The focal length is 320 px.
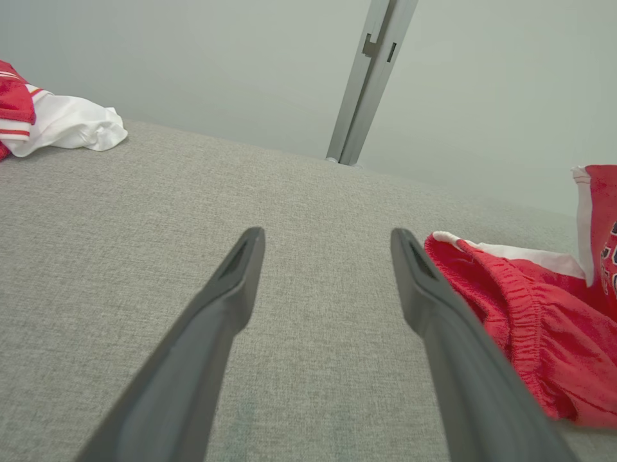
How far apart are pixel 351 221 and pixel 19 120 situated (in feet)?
0.945

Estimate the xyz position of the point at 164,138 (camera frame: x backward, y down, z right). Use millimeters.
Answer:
(-348, -103, -161)

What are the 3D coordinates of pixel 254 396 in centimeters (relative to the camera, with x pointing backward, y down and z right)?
(-16.2, 8.5, -2.7)

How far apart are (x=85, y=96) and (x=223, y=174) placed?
19.82 inches

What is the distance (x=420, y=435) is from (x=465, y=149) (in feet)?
2.290

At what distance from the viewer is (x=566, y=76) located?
2.011ft

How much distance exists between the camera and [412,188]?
40.2 cm

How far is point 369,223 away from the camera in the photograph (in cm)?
30.1

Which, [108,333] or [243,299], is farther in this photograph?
[108,333]

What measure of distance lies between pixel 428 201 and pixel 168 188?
287mm

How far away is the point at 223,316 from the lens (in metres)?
0.074

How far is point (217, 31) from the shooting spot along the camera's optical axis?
546 mm

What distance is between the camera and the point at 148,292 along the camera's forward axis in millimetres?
190

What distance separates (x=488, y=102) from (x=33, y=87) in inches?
29.74

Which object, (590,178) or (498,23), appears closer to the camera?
(590,178)

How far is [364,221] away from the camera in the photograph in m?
0.301

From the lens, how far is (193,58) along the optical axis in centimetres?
57.2

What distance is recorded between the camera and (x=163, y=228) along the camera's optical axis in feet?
0.761

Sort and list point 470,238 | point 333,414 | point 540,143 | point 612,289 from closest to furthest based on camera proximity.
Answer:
1. point 333,414
2. point 612,289
3. point 470,238
4. point 540,143

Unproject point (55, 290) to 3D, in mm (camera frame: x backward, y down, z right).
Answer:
(-178, 34, -143)

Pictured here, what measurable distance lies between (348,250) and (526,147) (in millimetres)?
700

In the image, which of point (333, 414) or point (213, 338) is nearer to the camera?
point (213, 338)

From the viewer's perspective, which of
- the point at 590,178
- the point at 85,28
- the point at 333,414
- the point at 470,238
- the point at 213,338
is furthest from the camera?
the point at 85,28
